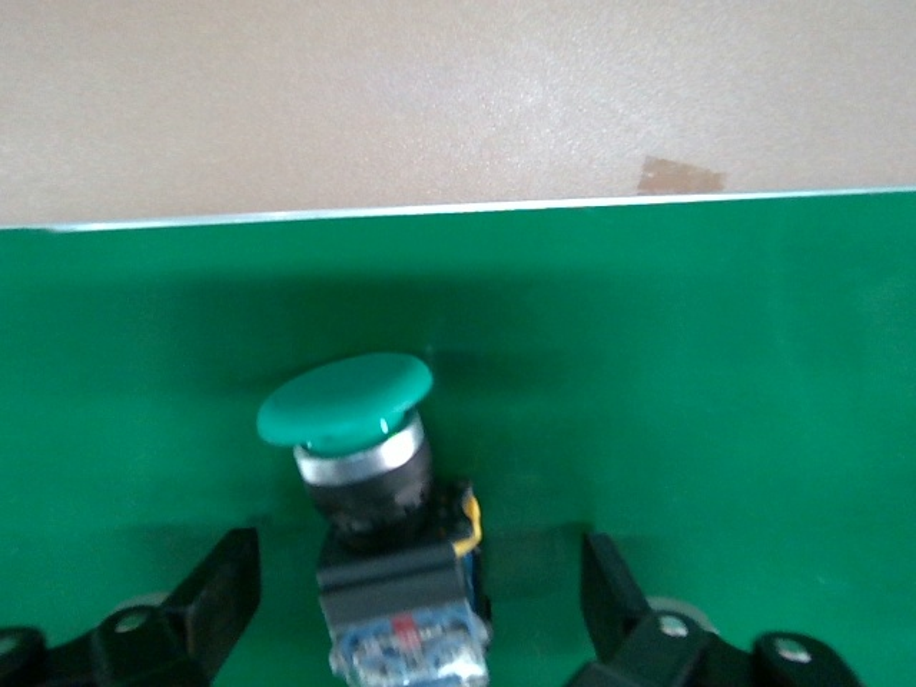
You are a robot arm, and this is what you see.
Input: Gripper should approach the conveyor belt at (714, 374). Up or down in the image?
a. up
b. down
Output: a
Input: As seen in the frame, on which horizontal side of the fingertips is the conveyor belt at (714, 374)?
a. right
b. left
Output: a
Input: Taking the green-capped push-button at (377, 530) as the fixed target, in which direction, right or left, must the conveyor belt at (714, 374) travel within the frame?
a. left
b. right
Output: a
Input: Relative to the photo, should the conveyor belt at (714, 374) be pushed down or up so it arrives at the green-capped push-button at (377, 530)?
a. down
b. up
Output: a
